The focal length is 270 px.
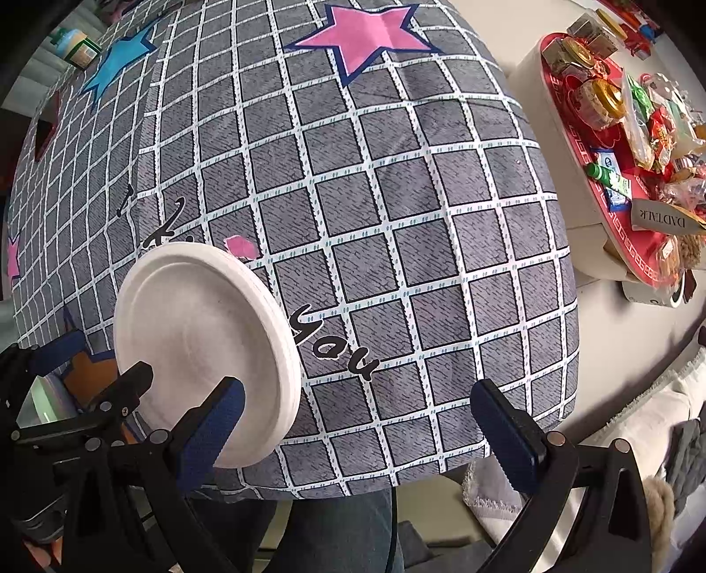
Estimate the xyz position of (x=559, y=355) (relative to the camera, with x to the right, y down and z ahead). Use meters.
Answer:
(0.195, 0.053, 0.200)

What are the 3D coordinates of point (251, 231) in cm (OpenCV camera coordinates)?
(-8.2, -5.4, 20.2)

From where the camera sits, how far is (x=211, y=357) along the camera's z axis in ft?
0.65

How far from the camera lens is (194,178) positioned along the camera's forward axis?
0.20m

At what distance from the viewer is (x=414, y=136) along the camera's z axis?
0.620 ft

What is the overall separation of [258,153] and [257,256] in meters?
0.09

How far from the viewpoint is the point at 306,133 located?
0.19 m

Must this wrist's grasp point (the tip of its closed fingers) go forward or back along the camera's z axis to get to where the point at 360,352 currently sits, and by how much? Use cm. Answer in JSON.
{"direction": "forward", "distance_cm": 8.2}

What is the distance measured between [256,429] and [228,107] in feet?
0.91

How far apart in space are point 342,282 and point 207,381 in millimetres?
143

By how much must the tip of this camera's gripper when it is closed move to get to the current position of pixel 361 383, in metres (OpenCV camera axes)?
(0.005, 0.031, 0.084)

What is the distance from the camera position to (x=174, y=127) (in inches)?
7.53

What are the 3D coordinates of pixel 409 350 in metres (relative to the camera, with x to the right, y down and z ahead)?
(0.044, 0.040, 0.211)

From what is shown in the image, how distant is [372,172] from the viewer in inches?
7.68

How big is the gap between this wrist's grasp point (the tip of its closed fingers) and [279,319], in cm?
5.3

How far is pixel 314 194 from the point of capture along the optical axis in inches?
7.79

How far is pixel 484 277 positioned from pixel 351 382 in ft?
0.45

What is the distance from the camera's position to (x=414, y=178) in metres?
0.19

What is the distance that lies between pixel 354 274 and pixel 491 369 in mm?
140

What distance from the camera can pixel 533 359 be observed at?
0.661 ft

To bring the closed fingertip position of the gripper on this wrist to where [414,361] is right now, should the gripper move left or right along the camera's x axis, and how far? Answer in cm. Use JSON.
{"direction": "right", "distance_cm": 4.7}

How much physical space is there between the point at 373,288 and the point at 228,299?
11.0cm
